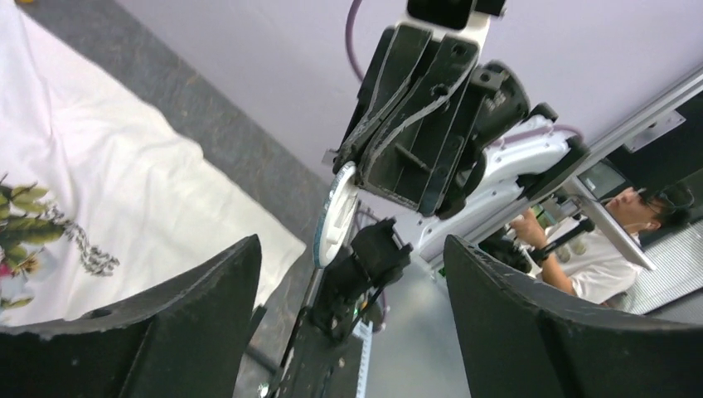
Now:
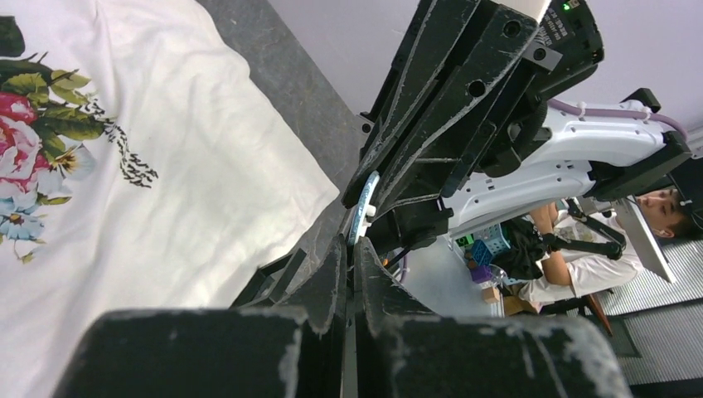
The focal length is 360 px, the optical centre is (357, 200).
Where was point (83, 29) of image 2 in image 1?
[40, 147]
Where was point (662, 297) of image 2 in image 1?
[675, 289]
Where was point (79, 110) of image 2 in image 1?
[39, 218]
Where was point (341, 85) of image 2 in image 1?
[298, 148]
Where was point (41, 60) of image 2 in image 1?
[2, 182]
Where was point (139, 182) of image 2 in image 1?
[100, 272]
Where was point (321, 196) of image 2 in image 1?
[287, 254]
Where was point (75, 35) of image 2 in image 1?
[33, 153]
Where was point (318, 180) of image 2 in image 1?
[283, 239]
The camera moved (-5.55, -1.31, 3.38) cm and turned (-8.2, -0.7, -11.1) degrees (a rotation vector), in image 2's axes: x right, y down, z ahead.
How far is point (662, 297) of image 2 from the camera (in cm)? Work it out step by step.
Match in image 1: (675, 289)
Lens distortion: small
With the camera's turn undone = (675, 289) rotated by (8.2, 0.7, 11.1) degrees = (653, 295)
Shift in x = 653 − 662 = -9 px, too small to triangulate
Estimated depth ≈ 368.5 cm
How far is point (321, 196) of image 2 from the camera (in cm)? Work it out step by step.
Match in image 1: (287, 254)
Lens distortion: small
With the camera's turn undone = (287, 254) rotated by (8.2, 0.7, 11.1) degrees = (288, 188)
Shift in x = 288 − 321 = -33 px
Pixels from centre = 288 − 357 = -69 px
Depth = (focal length × move right − pixels from centre × move ahead) ÷ shift = (360 × (-5.55) − (-69) × 3.38) ÷ (-33) = (-1998 − (-233.22)) ÷ (-33) = -1764.78 ÷ (-33) = 53.5 cm
